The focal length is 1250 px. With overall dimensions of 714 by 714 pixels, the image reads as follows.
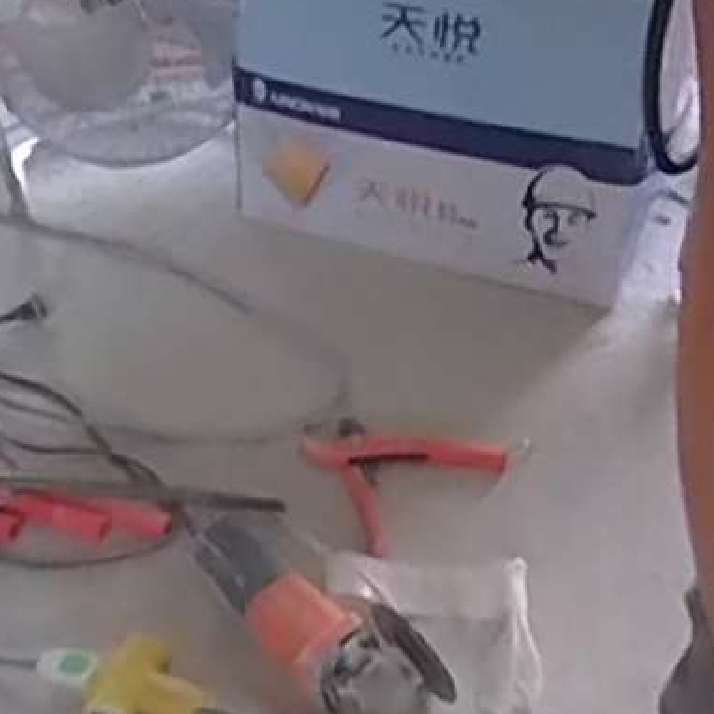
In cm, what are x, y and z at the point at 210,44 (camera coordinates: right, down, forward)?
(-20.4, -43.7, 174.4)

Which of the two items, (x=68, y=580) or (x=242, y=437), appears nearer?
(x=68, y=580)

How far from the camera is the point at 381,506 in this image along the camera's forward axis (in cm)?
122.5

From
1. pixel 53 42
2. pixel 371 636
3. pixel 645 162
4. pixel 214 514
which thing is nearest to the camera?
pixel 371 636

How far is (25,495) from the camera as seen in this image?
118.3 cm

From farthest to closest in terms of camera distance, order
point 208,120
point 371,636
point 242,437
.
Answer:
point 208,120 > point 242,437 > point 371,636

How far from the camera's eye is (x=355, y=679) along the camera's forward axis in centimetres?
99.9

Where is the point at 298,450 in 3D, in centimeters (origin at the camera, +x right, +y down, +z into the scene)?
(-6.0, 9.7, 128.8)

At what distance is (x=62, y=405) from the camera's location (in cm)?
132.0

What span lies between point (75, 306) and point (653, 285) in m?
0.719

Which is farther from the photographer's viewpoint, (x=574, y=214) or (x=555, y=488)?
(x=574, y=214)

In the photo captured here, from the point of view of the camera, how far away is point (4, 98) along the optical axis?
1.656 meters

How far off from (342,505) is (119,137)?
2.680 feet

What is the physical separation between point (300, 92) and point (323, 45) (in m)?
0.077

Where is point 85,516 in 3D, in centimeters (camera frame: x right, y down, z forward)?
(-25.4, 14.9, 117.2)

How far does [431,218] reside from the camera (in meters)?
1.550

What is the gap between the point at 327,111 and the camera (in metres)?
1.531

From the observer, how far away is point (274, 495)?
1.217 meters

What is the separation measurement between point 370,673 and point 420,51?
0.752 meters

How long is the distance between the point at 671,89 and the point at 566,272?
0.257 meters

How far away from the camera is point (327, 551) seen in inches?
45.94

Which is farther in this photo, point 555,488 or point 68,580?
point 555,488

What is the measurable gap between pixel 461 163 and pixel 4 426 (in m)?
0.616
